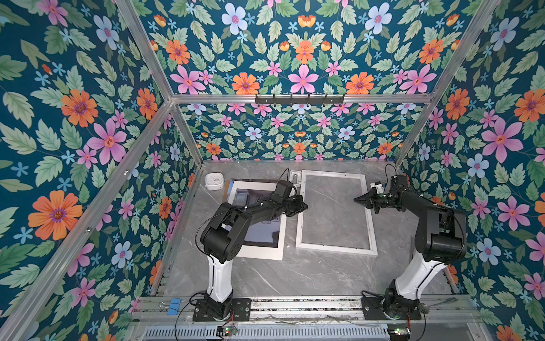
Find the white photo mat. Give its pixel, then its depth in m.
(273, 253), 0.901 m
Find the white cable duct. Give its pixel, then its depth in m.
(165, 333), 0.711 m
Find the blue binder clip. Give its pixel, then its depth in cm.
(173, 311), 74.7 cm
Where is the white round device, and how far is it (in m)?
(214, 180), 1.089 m
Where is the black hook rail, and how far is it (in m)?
(274, 100), 0.938 m
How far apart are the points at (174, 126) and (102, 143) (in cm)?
41.3
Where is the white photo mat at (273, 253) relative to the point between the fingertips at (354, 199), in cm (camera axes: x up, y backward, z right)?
-23.1, 4.7, -36.5
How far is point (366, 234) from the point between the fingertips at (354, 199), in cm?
16.2
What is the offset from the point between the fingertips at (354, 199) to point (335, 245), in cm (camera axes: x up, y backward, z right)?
-19.9, 3.3, -9.2
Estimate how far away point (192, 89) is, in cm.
92.1
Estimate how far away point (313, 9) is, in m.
0.696
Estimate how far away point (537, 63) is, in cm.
56.9
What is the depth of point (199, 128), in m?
1.079
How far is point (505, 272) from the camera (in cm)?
65.4
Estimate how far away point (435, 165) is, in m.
0.961
